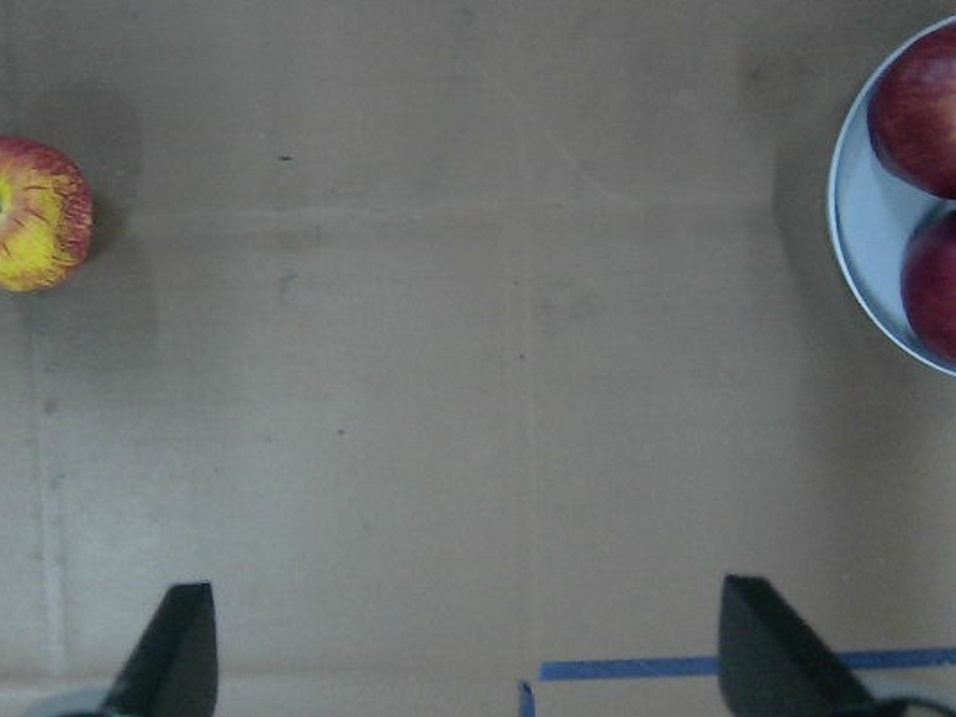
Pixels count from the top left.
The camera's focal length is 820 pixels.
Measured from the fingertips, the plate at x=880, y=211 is thirty-five centimetres away.
